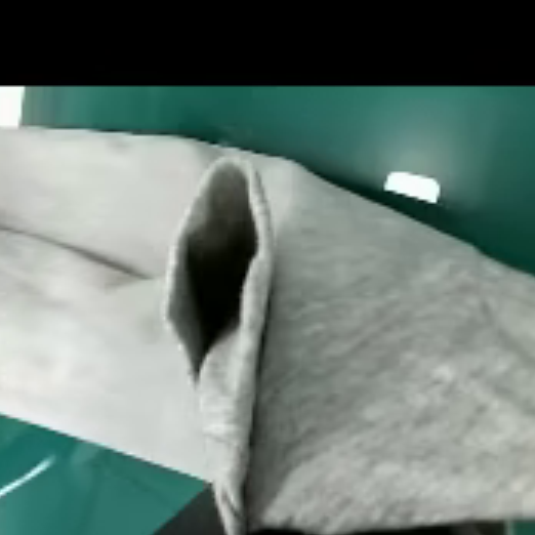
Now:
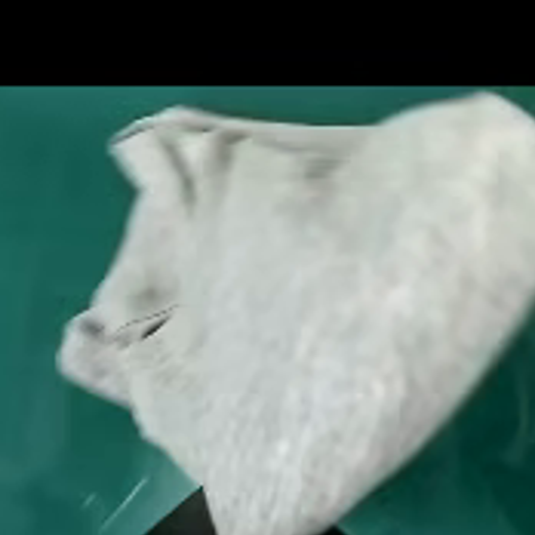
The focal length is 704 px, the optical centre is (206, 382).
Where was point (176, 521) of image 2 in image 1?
on the gripper
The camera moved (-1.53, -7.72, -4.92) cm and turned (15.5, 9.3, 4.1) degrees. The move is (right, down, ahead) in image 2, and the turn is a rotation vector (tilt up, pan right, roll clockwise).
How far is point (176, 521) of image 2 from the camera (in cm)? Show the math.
Match in image 1: it moves with the camera, so can't triangulate
Depth by eye ~ 13.5 cm
